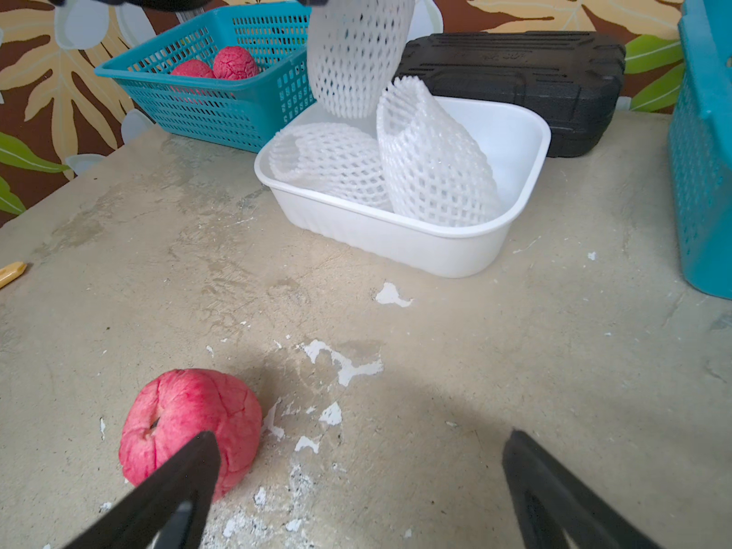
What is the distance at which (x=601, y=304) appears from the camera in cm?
22.6

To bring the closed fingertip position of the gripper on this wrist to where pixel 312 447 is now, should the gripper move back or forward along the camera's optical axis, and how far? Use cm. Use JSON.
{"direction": "forward", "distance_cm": 10.4}

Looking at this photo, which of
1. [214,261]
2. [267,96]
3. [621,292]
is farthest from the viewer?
[267,96]

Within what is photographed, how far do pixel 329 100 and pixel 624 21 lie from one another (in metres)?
0.356

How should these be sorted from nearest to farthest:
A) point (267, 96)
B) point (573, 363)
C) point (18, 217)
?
1. point (573, 363)
2. point (267, 96)
3. point (18, 217)

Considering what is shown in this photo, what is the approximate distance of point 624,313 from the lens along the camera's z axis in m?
0.220

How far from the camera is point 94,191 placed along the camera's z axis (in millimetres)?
443

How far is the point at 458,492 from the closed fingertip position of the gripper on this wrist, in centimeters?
11.5

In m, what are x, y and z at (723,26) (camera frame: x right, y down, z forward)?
(0.299, -0.194, 0.264)

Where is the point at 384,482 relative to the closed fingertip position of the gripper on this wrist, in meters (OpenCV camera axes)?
(0.012, 0.064, 0.087)

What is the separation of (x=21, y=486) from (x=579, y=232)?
462mm

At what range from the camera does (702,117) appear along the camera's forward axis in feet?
0.568

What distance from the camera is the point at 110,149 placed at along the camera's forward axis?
1.845ft

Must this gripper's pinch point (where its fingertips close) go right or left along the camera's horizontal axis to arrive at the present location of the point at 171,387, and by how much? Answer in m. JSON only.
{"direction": "left", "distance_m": 0.105}

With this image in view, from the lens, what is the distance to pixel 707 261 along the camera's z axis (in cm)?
20.3

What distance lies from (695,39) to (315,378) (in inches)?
13.59

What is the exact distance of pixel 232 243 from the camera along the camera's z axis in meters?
0.328

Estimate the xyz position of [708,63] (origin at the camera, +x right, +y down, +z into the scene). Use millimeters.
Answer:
(214, -123, 197)

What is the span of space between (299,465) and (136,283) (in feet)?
0.828

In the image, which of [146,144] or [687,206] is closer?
[687,206]

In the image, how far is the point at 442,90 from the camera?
0.327 metres

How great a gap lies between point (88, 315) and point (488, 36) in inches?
20.82

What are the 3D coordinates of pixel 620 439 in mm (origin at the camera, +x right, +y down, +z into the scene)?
(144, 87, 178)

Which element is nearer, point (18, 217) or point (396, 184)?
point (396, 184)

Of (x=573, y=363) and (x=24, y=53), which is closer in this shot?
(x=573, y=363)

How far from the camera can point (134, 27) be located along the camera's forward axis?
1.781ft

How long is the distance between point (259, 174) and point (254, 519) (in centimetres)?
24.1
